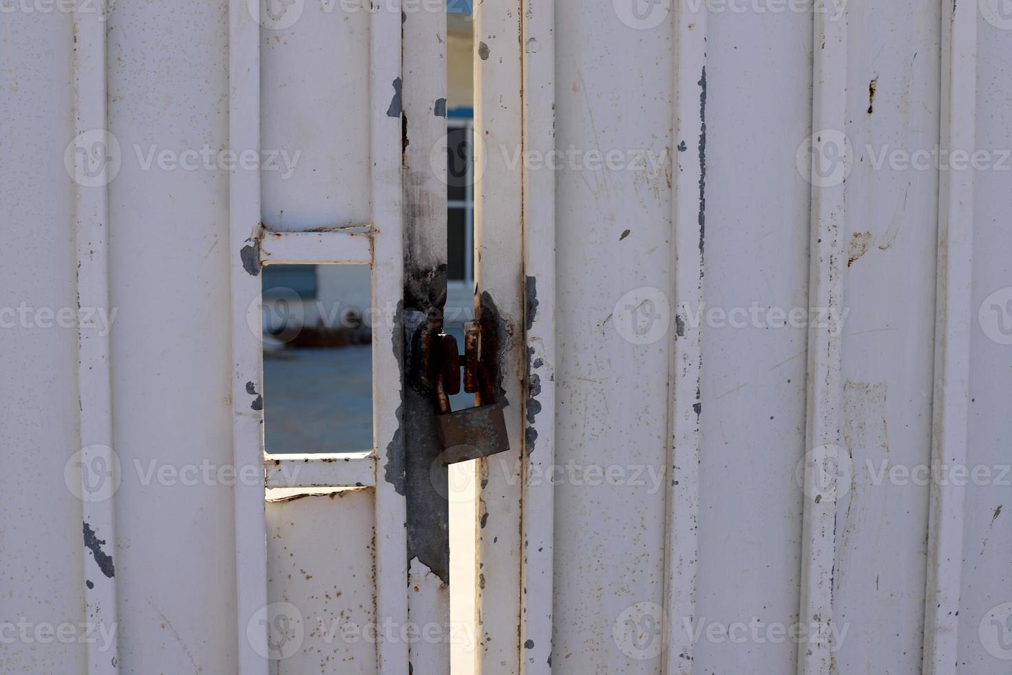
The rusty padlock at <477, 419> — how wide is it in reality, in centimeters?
5.1
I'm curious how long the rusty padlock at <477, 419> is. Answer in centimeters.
10.3
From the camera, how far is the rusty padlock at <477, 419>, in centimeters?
81.1
